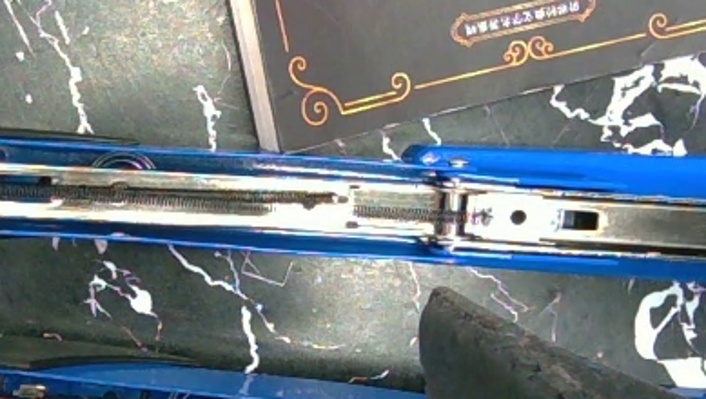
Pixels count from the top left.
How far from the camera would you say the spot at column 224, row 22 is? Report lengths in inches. 8.0 inches
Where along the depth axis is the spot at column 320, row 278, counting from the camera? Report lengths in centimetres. 21.9 centimetres
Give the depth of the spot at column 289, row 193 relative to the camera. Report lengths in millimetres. 194 millimetres
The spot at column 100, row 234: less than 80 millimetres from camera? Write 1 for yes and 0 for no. 0
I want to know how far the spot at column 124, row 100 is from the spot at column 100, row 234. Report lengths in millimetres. 38 millimetres
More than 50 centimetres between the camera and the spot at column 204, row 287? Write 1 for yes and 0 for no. 0
